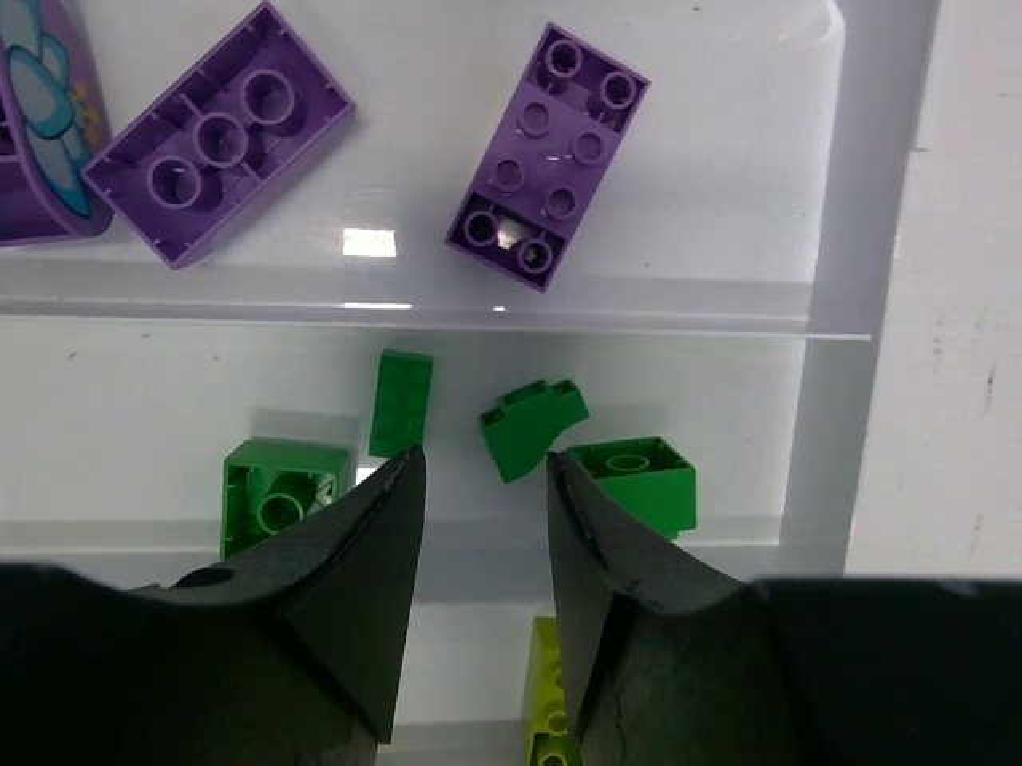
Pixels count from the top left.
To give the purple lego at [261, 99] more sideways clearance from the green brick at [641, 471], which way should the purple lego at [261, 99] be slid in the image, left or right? left
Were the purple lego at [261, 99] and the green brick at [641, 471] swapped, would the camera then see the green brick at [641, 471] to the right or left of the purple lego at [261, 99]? left
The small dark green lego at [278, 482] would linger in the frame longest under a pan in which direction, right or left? left
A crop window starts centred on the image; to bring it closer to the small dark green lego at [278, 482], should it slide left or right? left
